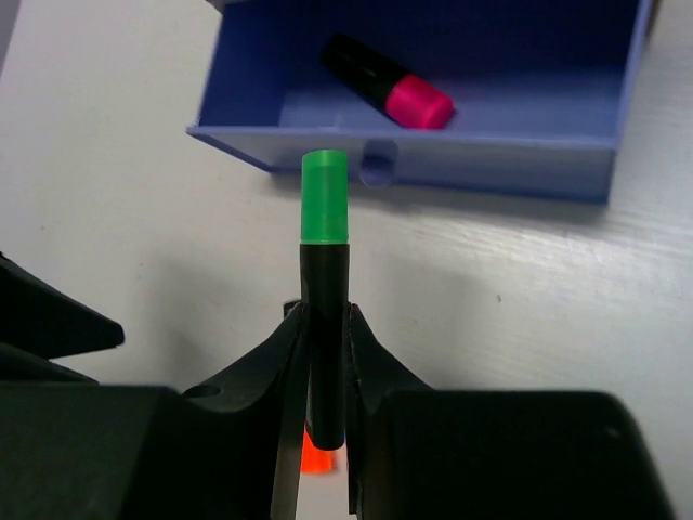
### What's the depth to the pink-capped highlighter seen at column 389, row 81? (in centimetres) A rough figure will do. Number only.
25

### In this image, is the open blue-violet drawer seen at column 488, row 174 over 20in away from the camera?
No

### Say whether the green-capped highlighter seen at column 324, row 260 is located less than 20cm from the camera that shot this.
Yes

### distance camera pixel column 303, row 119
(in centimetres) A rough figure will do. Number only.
31

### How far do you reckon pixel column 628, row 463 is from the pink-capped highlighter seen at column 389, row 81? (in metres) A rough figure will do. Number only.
0.26

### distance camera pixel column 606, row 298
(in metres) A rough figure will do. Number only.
0.20

